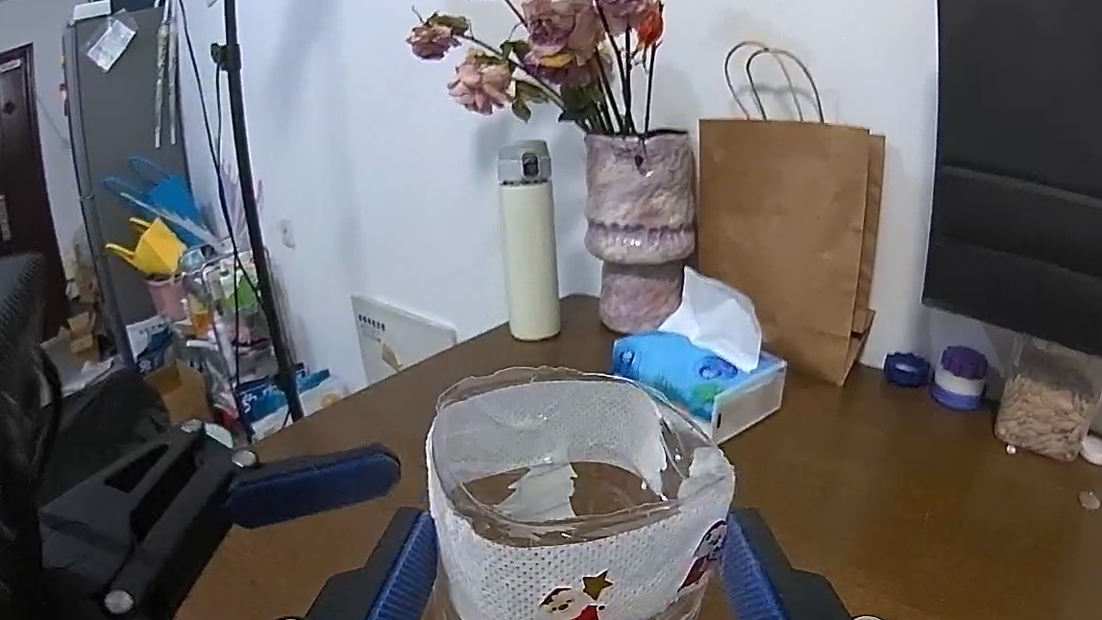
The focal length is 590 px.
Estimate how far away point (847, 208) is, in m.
0.528
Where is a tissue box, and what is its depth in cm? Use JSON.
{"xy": [712, 391], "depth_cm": 47.5}
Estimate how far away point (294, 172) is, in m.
1.402
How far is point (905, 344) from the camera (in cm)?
59.0
